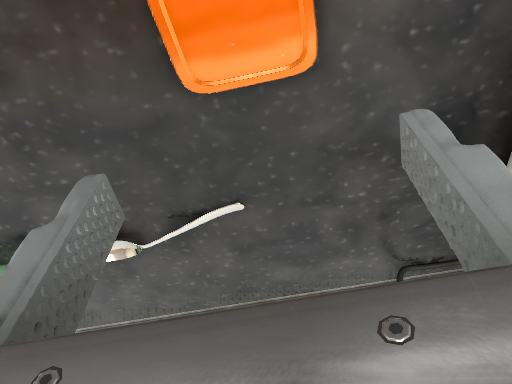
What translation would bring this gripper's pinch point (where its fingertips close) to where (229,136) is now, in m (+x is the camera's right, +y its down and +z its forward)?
(-0.016, -0.029, 0.137)

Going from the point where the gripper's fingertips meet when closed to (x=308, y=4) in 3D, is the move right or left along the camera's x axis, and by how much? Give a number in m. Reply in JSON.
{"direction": "right", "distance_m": 0.026}

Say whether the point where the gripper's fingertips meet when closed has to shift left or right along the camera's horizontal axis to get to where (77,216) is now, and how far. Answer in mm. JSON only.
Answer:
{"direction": "left", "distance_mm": 52}

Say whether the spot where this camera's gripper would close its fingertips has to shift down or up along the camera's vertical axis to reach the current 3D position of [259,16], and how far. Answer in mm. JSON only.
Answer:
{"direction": "up", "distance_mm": 77}

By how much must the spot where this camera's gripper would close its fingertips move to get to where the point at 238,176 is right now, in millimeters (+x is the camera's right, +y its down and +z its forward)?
(-12, -3, 167)

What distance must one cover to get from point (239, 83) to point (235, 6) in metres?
0.043

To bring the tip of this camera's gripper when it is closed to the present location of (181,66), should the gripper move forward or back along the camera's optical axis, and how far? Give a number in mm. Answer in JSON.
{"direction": "forward", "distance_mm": 74}

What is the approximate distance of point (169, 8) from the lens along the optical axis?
0.668ft

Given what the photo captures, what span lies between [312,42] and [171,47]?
71 mm

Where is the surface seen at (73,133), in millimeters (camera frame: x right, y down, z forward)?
(-117, -38, 279)

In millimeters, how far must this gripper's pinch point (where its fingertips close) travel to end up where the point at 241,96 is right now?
124

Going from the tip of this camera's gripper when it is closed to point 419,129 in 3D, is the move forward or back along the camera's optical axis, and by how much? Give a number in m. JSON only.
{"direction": "back", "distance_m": 0.024}

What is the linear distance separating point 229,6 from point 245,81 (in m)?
0.042

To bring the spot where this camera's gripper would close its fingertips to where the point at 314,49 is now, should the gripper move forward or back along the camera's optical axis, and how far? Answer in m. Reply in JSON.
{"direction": "forward", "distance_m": 0.072}

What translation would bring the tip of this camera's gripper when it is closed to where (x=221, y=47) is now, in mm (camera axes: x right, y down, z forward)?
(-16, -65, 68)

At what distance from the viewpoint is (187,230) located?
36.7cm

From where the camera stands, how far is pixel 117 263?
1.305ft

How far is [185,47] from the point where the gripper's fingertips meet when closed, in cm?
9.9

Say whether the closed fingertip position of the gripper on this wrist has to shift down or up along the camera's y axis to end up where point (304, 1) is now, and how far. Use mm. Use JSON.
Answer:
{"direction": "up", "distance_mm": 82}

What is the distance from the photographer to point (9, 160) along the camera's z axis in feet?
0.960
